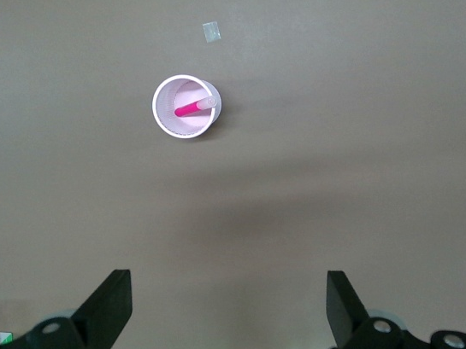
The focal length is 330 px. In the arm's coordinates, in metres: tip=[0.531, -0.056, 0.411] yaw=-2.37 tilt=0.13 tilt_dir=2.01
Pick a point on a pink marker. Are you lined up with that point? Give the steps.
Pink marker: pixel (206, 103)
Going straight down, the gripper lands at: (255, 137)
Offset right in the image ≈ -0.065 m
Offset up in the image ≈ 0.067 m
Image right, in the arm's axes = (cos(yaw), sin(yaw)) = (cos(-2.37), sin(-2.37)) = (-0.717, -0.697)
Image up, in the arm's axes = (-sin(yaw), cos(yaw)) = (0.697, -0.717)
Move = offset right × image right + offset up × image up = -0.065 × (-0.717, -0.697) + 0.067 × (0.697, -0.717) = (0.093, -0.003) m
Target = tip + move = (0.531, -0.056) + (0.093, -0.003) = (0.624, -0.059) m
Length of the move = √(0.093² + (-0.003)²) = 0.093 m
Lined up (within 0.02 m)? 0.093 ≥ 0.02, so no
